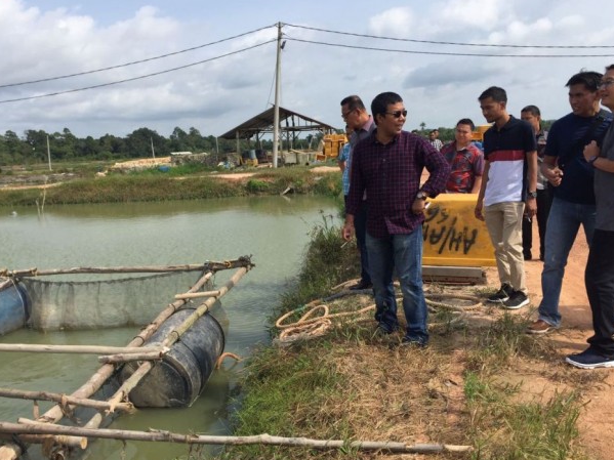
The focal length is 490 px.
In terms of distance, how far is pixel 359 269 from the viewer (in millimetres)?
6220

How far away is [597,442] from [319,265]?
15.5ft

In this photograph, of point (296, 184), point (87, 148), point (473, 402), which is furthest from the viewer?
point (87, 148)

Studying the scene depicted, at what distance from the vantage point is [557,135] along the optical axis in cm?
342

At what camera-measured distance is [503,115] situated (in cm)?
384

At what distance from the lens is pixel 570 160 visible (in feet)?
10.9

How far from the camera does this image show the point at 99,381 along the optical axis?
129 inches

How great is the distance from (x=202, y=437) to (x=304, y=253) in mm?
5779

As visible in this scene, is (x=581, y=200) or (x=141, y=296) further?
(x=141, y=296)

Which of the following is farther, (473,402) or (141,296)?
(141,296)

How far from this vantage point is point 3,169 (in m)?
37.7

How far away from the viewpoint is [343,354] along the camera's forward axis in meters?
3.47

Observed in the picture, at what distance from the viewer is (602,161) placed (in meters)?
2.79

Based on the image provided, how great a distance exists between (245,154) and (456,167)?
27.6m

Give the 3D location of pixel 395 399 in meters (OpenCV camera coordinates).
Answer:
(0.52, 1.00, 2.90)

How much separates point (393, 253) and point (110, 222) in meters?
13.2

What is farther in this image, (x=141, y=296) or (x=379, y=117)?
(x=141, y=296)

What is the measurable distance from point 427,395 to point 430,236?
2299 mm

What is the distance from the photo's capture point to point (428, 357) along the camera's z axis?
333 centimetres

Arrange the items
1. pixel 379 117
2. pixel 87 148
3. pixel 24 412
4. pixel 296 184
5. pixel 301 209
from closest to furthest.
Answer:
pixel 379 117, pixel 24 412, pixel 301 209, pixel 296 184, pixel 87 148

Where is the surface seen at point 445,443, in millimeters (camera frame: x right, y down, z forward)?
(693, 1069, 2452)

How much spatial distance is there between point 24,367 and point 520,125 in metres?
5.24

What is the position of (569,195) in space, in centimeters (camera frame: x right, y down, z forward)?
(178, -24, 332)
